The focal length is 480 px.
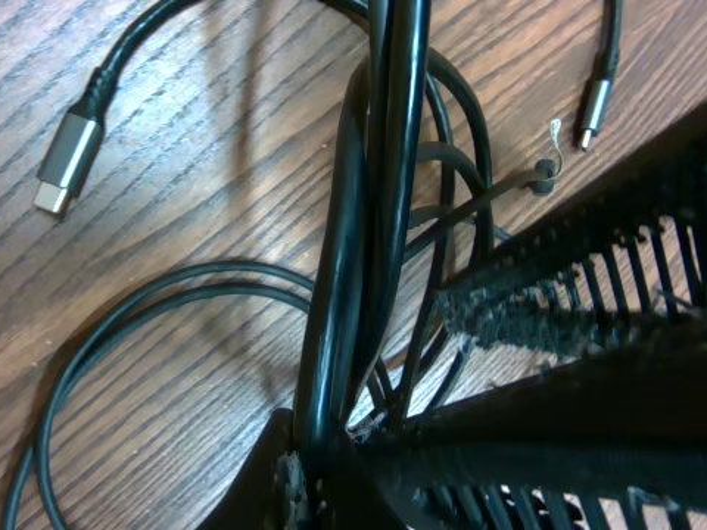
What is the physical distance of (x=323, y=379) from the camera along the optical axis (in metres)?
0.072

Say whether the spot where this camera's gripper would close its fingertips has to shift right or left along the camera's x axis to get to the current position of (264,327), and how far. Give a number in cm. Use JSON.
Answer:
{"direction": "left", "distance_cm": 2.2}

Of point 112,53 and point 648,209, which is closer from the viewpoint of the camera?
point 648,209

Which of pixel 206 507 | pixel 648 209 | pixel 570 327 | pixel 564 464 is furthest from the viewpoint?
pixel 206 507

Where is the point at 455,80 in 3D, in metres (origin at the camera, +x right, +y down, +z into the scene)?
(0.038, -0.069, 0.183)

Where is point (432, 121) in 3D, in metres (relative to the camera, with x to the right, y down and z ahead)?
(0.029, -0.054, 0.183)

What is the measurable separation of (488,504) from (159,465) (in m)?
0.114

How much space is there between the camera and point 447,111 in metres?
0.184

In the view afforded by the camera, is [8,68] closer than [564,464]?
No

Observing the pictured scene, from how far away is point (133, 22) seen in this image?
0.137 m

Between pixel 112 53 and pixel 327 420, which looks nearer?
pixel 327 420

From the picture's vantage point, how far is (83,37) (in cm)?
13.2

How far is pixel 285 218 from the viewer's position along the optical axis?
0.162m

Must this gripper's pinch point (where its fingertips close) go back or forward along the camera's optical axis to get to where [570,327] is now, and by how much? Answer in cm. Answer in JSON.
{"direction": "forward", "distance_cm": 2.9}

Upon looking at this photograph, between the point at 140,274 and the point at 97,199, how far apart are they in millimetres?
26

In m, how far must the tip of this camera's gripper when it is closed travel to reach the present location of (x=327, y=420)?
0.025

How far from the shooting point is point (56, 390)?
13.6cm

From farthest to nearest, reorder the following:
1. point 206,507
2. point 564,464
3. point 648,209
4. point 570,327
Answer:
point 206,507
point 570,327
point 648,209
point 564,464

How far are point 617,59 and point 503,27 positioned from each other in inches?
2.41

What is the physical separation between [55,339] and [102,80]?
0.258 ft

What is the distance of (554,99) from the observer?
204 millimetres

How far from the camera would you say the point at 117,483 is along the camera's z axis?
0.484 ft

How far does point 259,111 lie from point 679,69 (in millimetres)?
200

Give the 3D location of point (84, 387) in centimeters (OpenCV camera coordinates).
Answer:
(-8.3, 3.8, 14.1)

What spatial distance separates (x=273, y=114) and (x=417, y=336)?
0.094 meters

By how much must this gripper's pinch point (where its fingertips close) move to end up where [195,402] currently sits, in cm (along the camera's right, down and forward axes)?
(-4.4, 1.2, 6.1)

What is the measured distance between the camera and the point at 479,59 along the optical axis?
18.7cm
